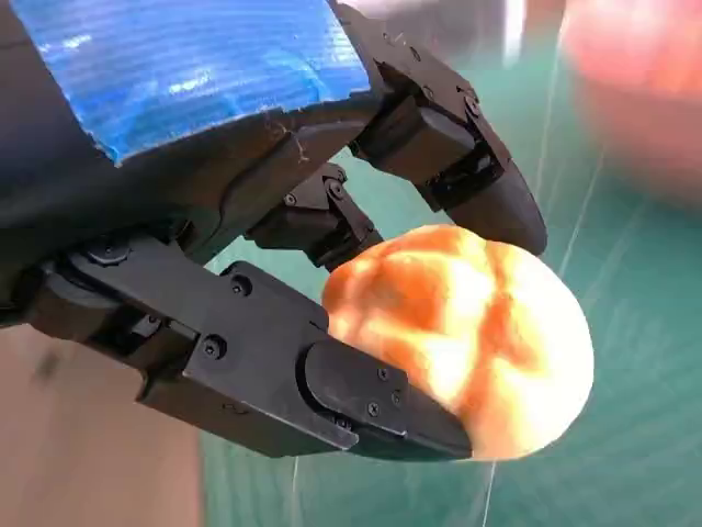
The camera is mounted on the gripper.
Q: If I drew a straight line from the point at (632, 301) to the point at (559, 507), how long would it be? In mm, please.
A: ~110 mm
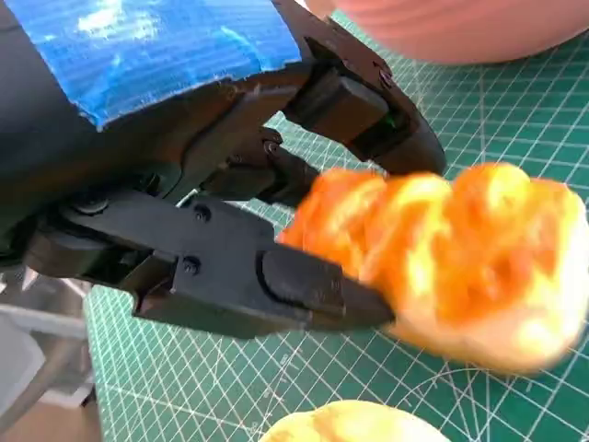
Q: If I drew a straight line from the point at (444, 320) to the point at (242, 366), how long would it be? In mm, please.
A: ~112 mm
